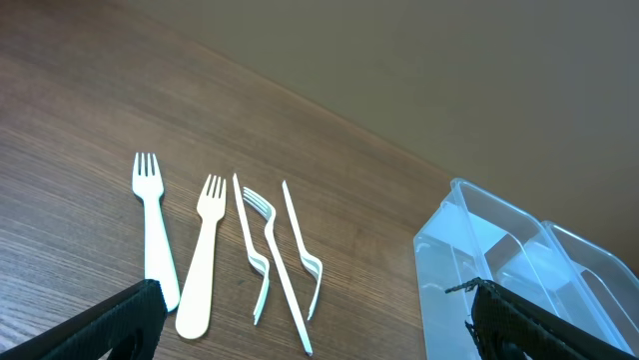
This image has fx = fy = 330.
To bring the tool in line with the utensil at (194, 311), nudge it left.
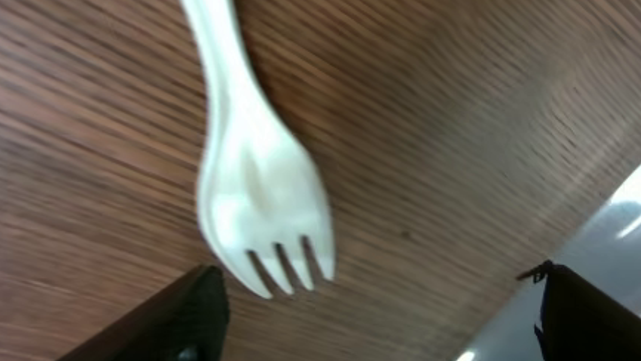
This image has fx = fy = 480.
To bring the tool in line with the white plastic fork at (259, 190), nudge it left.
